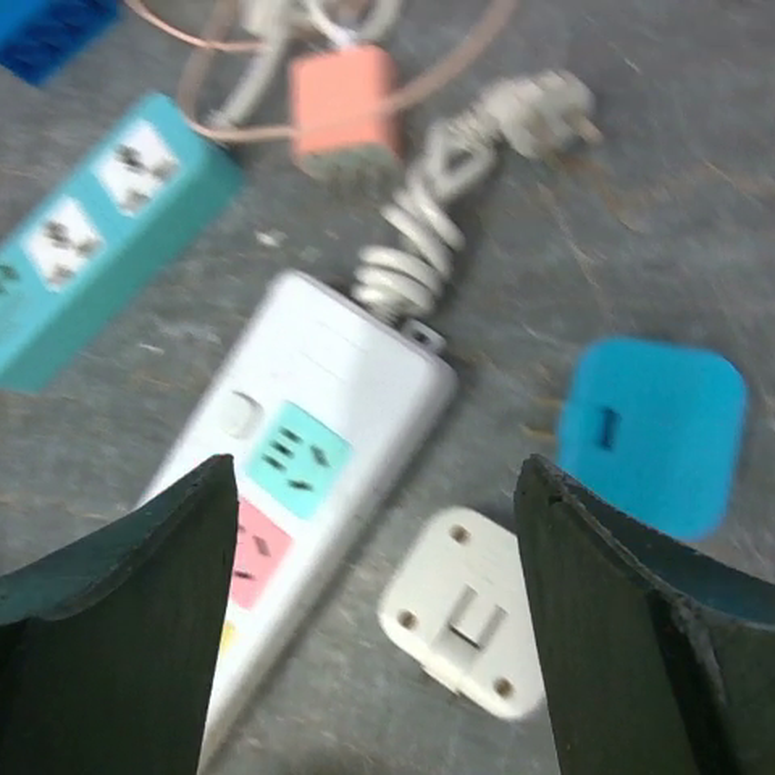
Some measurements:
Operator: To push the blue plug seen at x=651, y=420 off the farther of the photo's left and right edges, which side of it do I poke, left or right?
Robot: right
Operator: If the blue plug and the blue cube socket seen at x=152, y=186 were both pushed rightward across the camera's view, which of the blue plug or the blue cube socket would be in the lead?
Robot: the blue plug
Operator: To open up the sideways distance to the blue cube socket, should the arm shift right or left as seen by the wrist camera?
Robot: right
